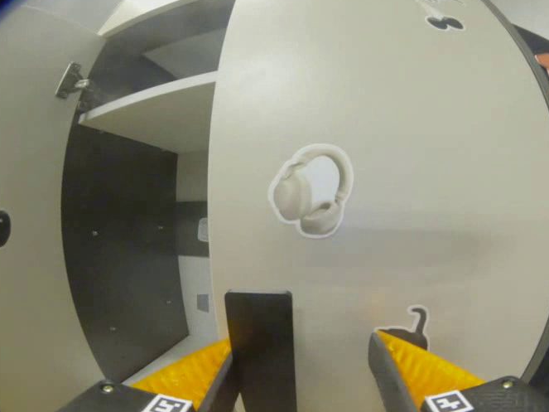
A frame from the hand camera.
| more distant of the surface at <191, 217> / the surface at <329, 138> | the surface at <191, 217> |
| real distance the surface at <191, 217> to the surface at <329, 138> | 40.8 cm |
| the surface at <166, 279> ↔ the surface at <178, 324> distance | 11.4 cm |
| viewer distance to the surface at <178, 324> | 47.0 cm |
| depth gap the surface at <166, 279> vs the surface at <99, 227> | 14.9 cm |
